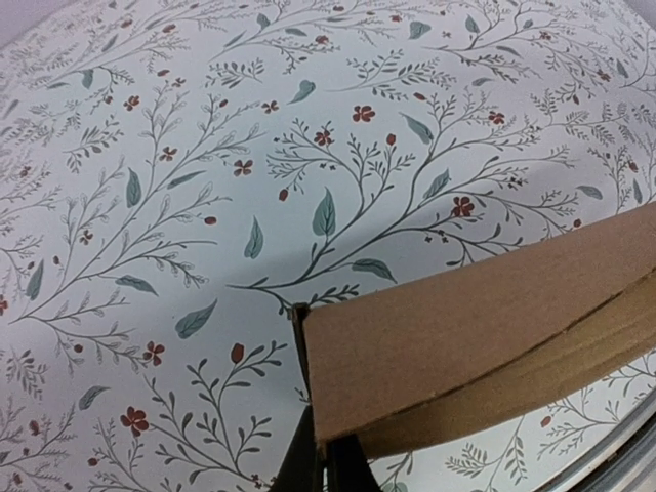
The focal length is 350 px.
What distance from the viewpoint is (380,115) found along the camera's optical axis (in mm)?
238

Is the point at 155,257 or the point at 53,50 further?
the point at 53,50

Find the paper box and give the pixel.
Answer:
(482, 319)

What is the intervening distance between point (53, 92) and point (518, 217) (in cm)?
45.0

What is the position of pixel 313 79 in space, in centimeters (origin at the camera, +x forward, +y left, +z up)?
(25.2, 0.9, 12.5)

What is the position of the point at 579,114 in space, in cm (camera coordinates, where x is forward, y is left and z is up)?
(23.9, -22.5, 11.2)

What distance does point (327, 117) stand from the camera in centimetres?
23.9

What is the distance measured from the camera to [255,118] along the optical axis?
241 mm

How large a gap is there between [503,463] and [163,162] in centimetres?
30.0

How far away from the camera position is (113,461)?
0.163m

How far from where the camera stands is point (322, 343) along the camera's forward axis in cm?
8.9

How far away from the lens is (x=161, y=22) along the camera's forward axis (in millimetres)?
298

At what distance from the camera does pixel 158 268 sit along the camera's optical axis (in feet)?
0.675

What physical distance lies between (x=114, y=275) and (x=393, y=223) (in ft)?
0.609

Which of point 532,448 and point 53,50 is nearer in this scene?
point 532,448

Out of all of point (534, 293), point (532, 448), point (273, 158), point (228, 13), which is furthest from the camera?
point (228, 13)

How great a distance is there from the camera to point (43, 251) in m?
0.213

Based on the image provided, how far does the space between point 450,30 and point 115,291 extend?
35.2cm
